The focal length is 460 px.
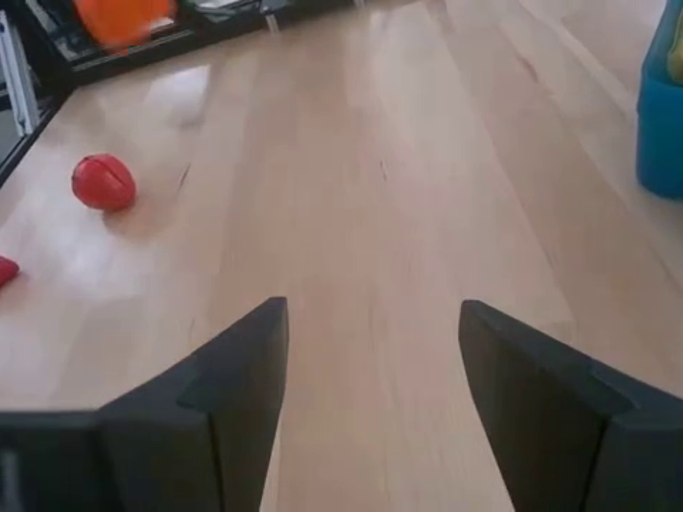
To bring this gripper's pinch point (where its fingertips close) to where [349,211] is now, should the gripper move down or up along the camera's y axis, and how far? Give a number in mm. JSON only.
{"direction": "up", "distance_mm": 48}

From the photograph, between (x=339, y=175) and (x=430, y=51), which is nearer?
(x=339, y=175)

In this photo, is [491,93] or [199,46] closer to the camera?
[491,93]

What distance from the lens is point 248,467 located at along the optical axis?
7.1 centimetres

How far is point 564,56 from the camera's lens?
359mm

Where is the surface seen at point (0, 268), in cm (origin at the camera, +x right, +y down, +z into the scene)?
(-26.2, 0.9, 34.4)

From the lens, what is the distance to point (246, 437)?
69mm

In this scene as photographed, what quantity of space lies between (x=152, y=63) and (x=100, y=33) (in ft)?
1.376

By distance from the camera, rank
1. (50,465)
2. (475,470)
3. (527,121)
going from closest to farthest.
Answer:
(50,465)
(475,470)
(527,121)

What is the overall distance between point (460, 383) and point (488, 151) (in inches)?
6.60

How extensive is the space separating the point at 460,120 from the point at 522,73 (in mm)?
71

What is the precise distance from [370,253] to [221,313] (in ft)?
0.313

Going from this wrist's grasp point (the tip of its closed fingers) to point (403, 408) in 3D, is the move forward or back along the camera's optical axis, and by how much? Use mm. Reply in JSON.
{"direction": "forward", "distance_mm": 95}

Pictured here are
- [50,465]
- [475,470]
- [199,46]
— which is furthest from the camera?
[199,46]

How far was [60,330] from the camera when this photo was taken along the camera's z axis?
30.0cm

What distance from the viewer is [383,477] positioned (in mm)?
188

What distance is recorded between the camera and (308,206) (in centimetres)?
31.8

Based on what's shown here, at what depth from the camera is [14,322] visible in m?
0.319

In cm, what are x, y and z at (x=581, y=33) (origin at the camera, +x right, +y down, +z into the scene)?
(19.4, -18.1, 37.4)

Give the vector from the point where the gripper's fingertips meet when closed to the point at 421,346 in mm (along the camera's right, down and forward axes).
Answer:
(31, 25, 114)

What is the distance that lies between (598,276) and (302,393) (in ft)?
0.503

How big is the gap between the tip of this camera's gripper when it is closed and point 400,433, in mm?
107

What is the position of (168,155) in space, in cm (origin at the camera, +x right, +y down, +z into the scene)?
(-16.1, -9.3, 42.4)

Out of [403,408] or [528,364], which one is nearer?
[528,364]

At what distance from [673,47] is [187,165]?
1.159 ft

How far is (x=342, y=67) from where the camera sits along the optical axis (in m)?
0.449

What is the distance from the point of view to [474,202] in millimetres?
278
